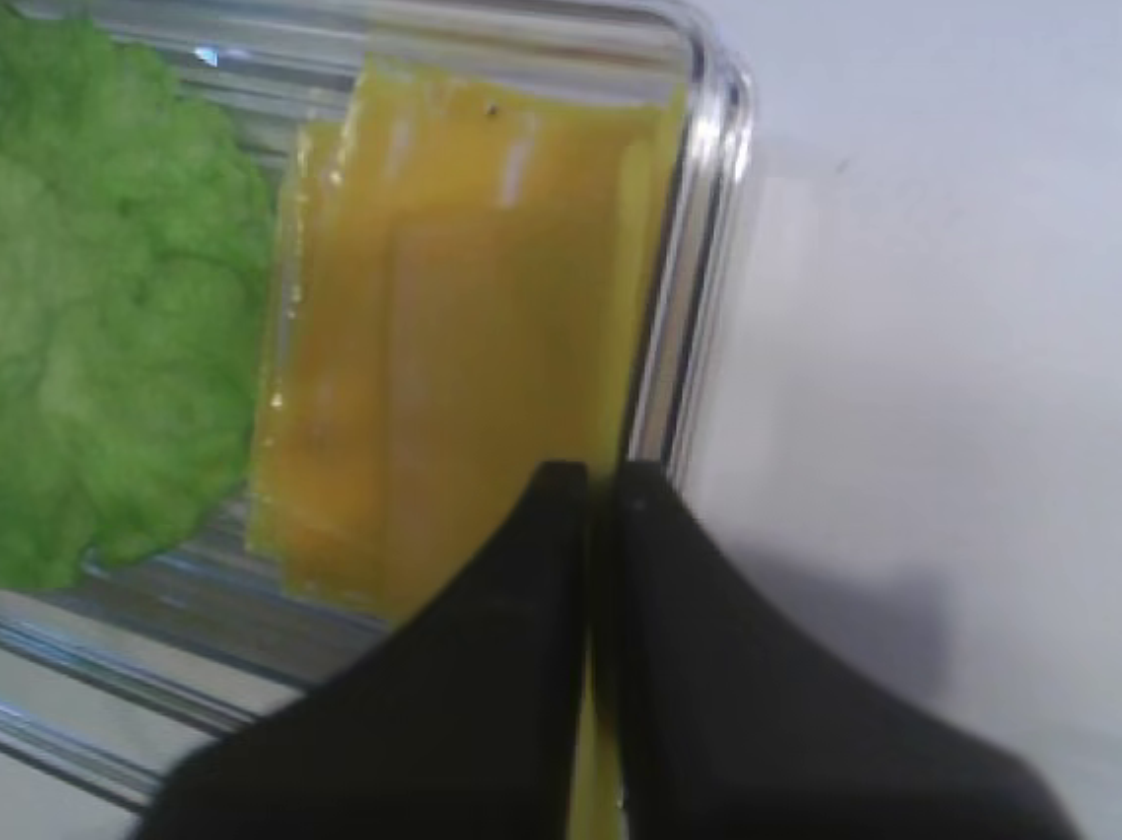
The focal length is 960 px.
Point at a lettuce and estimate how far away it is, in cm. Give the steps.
Position in the image: (117, 208)
Edges: (118, 44), (118, 562)
Size in pixels = 562 - 44 = 518 px
Actual size ≈ 10.6 cm
Distance from the camera = focal length × actual size / size in pixels = 960 × 10.6 / 518 = 19.6 cm
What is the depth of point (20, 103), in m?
0.202
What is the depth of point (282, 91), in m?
0.196
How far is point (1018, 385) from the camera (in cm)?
17.4
